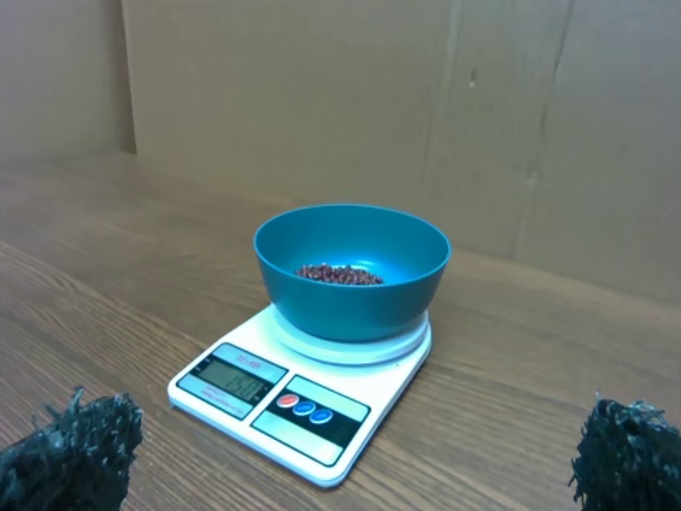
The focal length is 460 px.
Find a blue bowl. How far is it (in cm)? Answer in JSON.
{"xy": [373, 239], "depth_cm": 47.3}
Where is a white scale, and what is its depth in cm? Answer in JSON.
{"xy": [294, 391], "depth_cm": 34.2}
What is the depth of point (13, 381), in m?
0.36
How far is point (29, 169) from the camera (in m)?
0.85
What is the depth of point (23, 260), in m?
0.53
